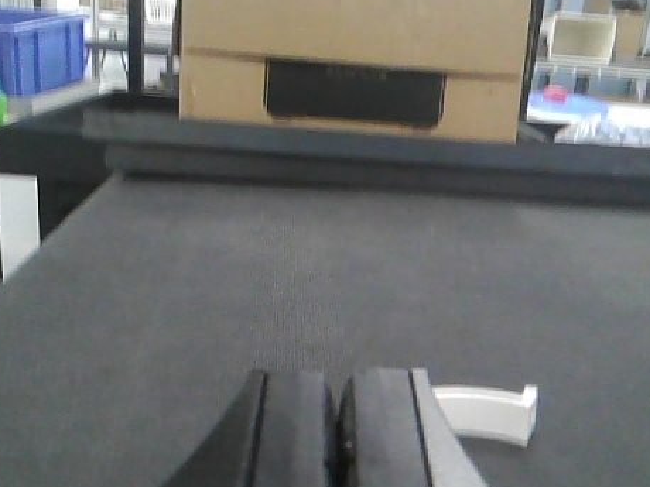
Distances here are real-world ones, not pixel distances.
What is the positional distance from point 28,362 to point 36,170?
0.73 meters

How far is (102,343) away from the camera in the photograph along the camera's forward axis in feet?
1.65

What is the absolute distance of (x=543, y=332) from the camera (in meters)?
0.57

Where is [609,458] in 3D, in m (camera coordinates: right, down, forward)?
(0.167, 0.126, 0.418)

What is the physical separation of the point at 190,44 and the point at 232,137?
0.18 m

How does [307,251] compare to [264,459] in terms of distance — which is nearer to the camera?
[264,459]

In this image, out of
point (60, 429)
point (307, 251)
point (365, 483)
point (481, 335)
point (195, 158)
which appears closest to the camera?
point (365, 483)

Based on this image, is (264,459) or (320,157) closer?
(264,459)

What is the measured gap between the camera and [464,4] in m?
0.97

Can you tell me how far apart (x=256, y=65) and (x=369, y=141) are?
210mm

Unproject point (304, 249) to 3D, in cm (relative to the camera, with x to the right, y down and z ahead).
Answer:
(-2.2, 0.6, 71.9)

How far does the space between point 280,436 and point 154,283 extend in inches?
21.24

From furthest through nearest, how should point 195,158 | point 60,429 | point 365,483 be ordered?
point 195,158, point 60,429, point 365,483

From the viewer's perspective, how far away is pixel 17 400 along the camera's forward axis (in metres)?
0.43

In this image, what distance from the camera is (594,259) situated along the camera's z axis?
0.75 m

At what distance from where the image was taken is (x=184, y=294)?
0.60 metres

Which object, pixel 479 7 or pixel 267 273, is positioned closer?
pixel 267 273

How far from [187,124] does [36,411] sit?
525 millimetres

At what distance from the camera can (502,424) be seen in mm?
425

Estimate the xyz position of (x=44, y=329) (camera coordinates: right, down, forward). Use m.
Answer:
(-0.206, 0.063, 0.515)

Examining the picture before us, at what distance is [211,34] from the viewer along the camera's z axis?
970mm

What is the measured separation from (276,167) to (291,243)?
19.7 cm

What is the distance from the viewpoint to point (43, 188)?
3.758 ft
